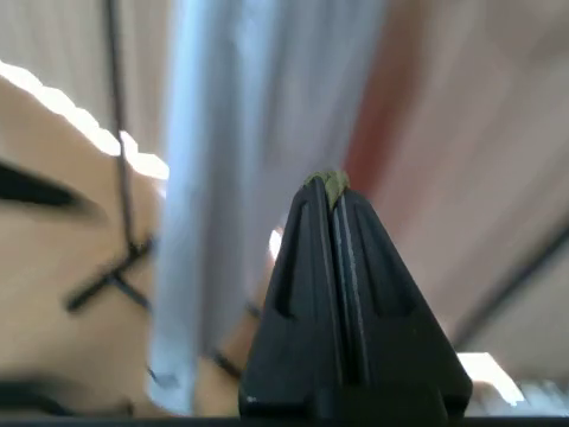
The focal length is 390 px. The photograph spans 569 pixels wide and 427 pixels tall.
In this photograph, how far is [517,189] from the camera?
0.702 meters

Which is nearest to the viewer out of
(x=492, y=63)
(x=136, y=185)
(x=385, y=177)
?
(x=492, y=63)

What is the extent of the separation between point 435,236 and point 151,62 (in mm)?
792

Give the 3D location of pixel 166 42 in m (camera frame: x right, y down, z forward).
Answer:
(-0.268, -0.390, 0.886)

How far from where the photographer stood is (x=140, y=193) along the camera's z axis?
1.142 m

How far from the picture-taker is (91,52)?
1.018m

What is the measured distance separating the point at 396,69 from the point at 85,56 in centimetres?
82.3

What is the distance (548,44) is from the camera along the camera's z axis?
0.550 m

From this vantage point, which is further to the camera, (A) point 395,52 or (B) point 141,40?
(B) point 141,40

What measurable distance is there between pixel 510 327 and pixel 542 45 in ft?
2.193

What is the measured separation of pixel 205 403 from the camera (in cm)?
84.6

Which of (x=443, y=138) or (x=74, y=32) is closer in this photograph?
(x=443, y=138)

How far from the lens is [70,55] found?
105.3cm

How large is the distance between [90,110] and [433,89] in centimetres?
99.4

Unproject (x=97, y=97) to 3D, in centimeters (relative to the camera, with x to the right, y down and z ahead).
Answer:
(-53.7, -33.3, 112.8)

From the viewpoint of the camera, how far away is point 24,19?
1047 mm

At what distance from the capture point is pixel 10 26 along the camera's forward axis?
3.553 feet

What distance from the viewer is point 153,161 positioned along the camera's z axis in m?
1.184

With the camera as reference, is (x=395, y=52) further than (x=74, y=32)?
No

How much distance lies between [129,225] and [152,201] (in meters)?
0.114

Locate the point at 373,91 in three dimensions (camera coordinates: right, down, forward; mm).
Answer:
(170, -231, 725)

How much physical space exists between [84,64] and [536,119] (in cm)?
108.0

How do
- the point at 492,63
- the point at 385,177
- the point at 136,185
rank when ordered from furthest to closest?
the point at 136,185 → the point at 385,177 → the point at 492,63
